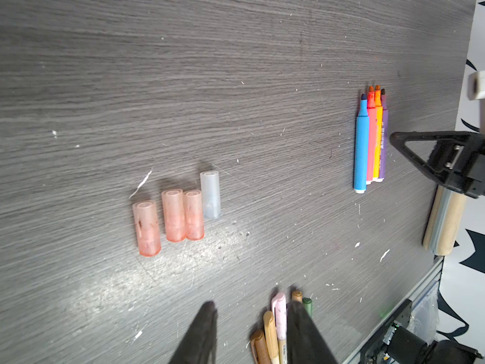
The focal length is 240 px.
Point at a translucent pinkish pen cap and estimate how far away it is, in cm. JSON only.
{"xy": [143, 208], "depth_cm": 16.9}
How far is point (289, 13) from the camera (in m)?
0.23
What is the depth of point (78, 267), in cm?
16.3
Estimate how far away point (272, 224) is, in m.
0.26
